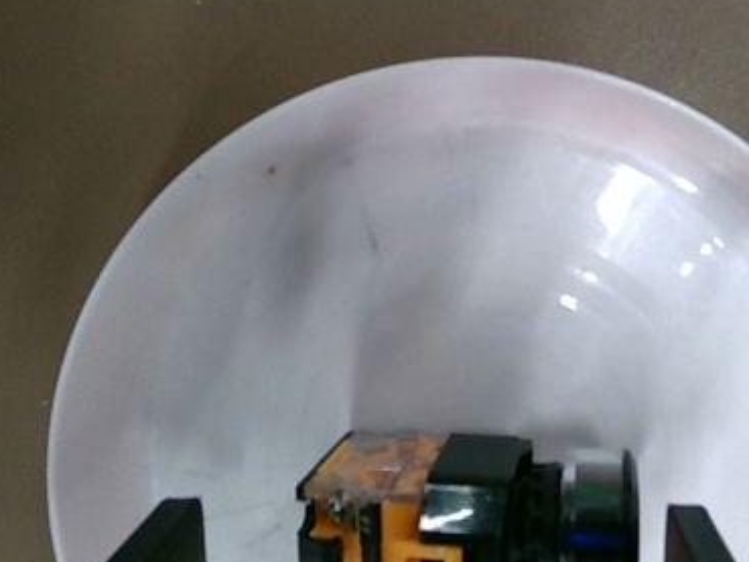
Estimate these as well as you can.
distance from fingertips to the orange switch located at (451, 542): 0.6 inches
